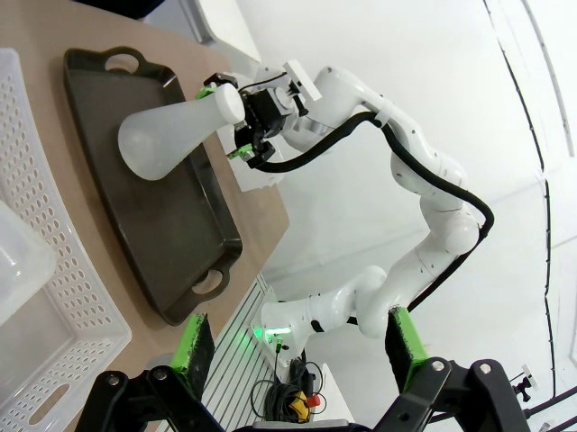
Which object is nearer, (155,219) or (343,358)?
(155,219)

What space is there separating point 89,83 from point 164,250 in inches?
10.54

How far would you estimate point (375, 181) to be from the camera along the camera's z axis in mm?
1591

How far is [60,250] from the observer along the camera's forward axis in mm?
234

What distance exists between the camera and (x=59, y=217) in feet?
0.735

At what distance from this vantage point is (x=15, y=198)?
0.223 m

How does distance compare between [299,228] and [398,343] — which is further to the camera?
[299,228]

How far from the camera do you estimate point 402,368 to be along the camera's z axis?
4.36 inches

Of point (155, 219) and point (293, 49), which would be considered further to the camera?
point (293, 49)

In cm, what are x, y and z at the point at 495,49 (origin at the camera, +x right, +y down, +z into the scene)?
(100.6, -83.0, 120.8)

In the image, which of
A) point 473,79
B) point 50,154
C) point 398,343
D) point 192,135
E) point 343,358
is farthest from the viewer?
point 343,358

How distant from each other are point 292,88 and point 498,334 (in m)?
2.014

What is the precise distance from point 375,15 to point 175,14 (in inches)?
34.99

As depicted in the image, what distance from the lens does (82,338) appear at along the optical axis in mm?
262

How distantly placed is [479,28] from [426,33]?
0.928 ft

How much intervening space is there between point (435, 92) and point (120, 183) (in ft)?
4.758

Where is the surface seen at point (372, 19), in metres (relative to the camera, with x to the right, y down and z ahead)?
(0.393, -0.937, 1.287)

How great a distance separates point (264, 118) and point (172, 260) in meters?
0.259

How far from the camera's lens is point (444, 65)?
4.278ft

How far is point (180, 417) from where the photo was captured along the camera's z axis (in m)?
0.080

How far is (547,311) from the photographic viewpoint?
1.556 m

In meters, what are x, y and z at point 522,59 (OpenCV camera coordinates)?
(1.165, -0.801, 1.185)

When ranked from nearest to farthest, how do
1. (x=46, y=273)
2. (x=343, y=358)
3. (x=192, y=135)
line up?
(x=46, y=273) < (x=192, y=135) < (x=343, y=358)
